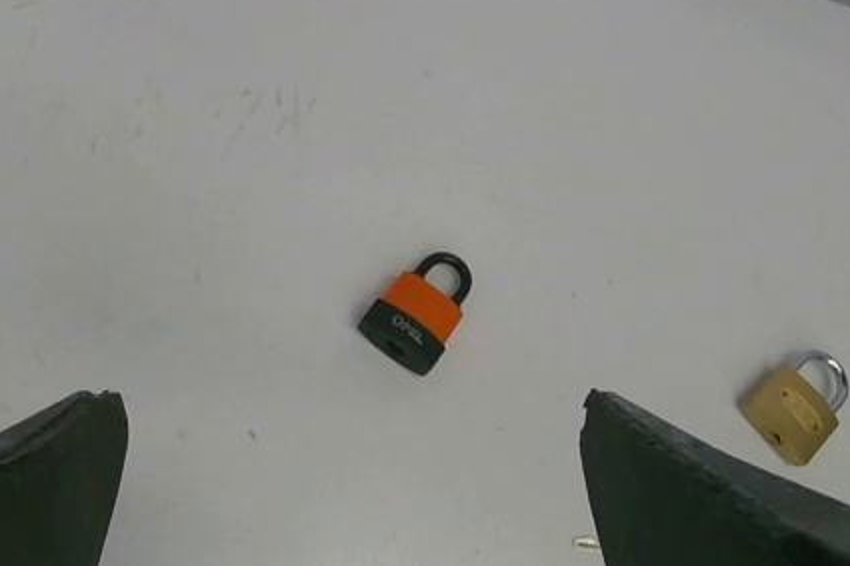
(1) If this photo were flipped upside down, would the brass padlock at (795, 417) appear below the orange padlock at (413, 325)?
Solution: no
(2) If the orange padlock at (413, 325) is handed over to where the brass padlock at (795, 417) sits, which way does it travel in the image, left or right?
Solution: right
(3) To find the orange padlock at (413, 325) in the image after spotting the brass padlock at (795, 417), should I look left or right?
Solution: left
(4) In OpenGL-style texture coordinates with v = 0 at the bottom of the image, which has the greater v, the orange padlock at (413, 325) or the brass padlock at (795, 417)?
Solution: the orange padlock
